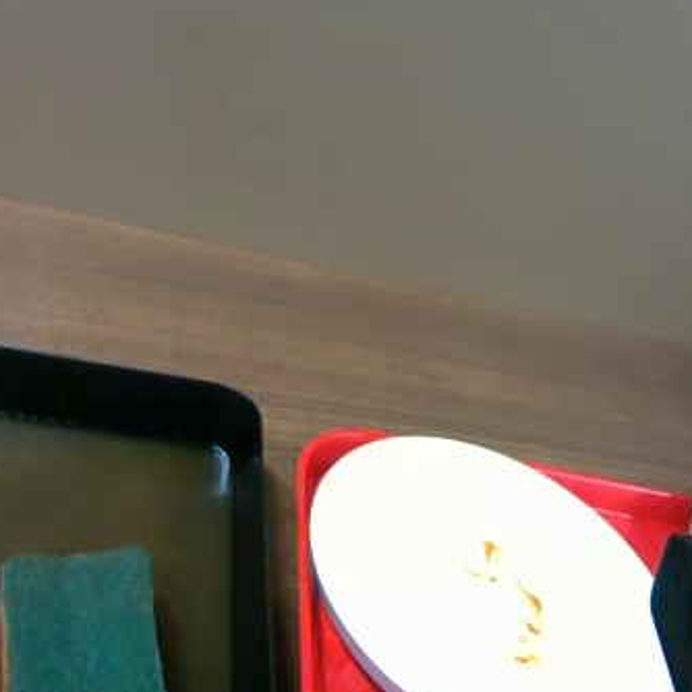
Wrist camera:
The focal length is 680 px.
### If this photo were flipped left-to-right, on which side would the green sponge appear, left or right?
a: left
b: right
b: right

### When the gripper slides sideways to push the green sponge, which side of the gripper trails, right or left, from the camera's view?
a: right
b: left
a: right

